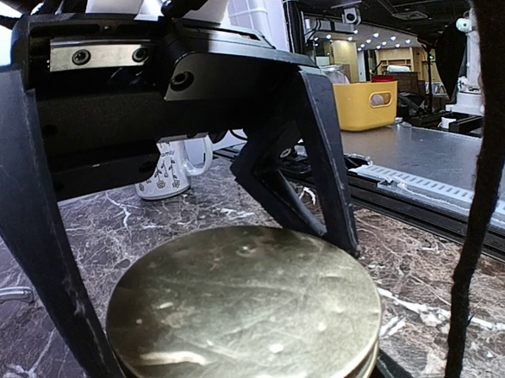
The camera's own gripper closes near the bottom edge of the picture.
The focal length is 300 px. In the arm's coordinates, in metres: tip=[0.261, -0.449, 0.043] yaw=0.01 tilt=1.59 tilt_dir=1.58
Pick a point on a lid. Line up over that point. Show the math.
Lid: pixel (248, 318)
Spot straight below the gripper: (247, 364)
Offset right in the picture ≈ 0.003 m
Offset up in the picture ≈ -0.008 m (measured in the arm's xy plane; from this camera angle, the point appears above the landing spot)
Picture right, in the arm's axes = (cos(yaw), sin(yaw)) = (cos(0.01), sin(0.01)) = (1.000, 0.010)
Picture up, in the arm's axes = (-sin(yaw), cos(yaw)) = (-0.010, 1.000)
Move = offset right × picture right + offset up × picture up = 0.003 × (1.000, 0.010) + (-0.008) × (-0.010, 1.000) = (0.003, -0.008) m
Target = tip + move = (0.261, -0.449) + (0.003, -0.008) = (0.264, -0.457) m
Distance to move = √(0.003² + (-0.008)²) = 0.009 m
Lined up before moving (within 0.02 m)? 0.009 < 0.02, so yes
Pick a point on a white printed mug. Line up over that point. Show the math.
White printed mug: pixel (170, 180)
Spot straight below the gripper: (247, 364)
Offset right in the picture ≈ -0.104 m
Offset up in the picture ≈ 0.321 m
Picture right, in the arm's axes = (cos(yaw), sin(yaw)) = (cos(0.01), sin(0.01)) = (1.000, 0.010)
Picture up, in the arm's axes = (-sin(yaw), cos(yaw)) = (-0.010, 1.000)
Move = offset right × picture right + offset up × picture up = -0.104 × (1.000, 0.010) + 0.321 × (-0.010, 1.000) = (-0.107, 0.320) m
Target = tip + move = (0.261, -0.449) + (-0.107, 0.320) = (0.154, -0.129) m
Distance to move = √((-0.107)² + 0.320²) = 0.337 m
Lined up before moving (within 0.02 m)? 0.337 ≥ 0.02, so no
